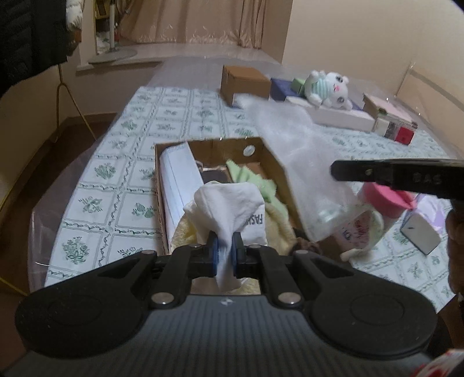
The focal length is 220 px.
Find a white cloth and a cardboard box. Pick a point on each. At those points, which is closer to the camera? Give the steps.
White cloth: pixel (223, 208), depth ≈ 14.4 cm
Cardboard box: pixel (239, 79), depth ≈ 59.5 cm
Comparison: 14.4 < 59.5
Closer to the camera: white cloth
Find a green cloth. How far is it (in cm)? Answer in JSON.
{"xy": [240, 174], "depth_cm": 40.1}
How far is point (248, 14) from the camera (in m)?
1.567
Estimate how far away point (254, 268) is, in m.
0.099
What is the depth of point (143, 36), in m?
1.671
